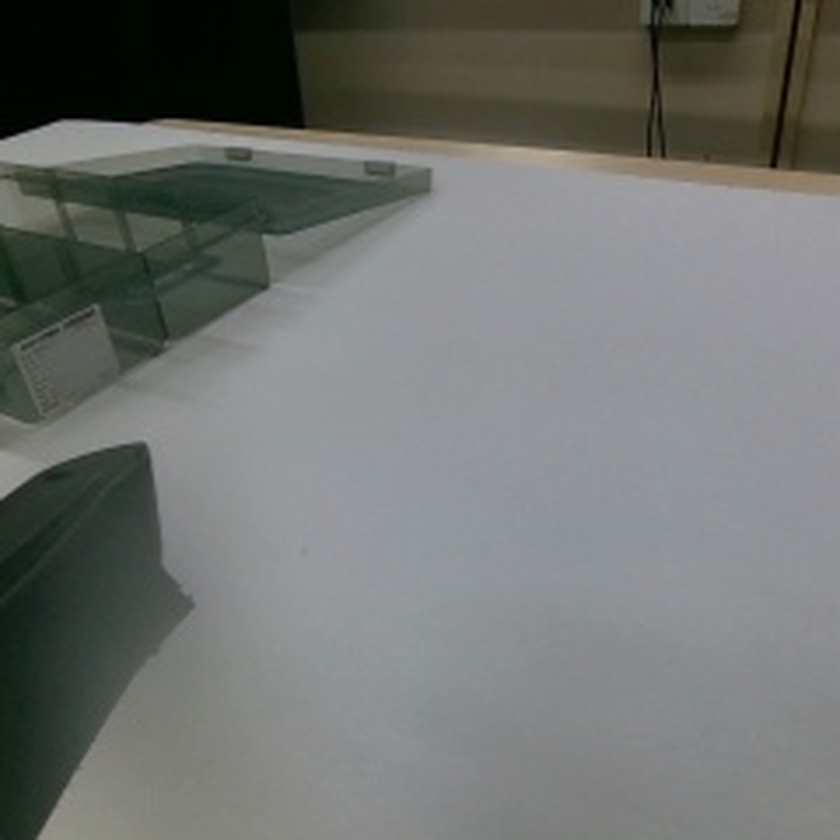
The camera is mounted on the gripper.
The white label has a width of 0.03 meters.
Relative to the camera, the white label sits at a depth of 0.26 meters.
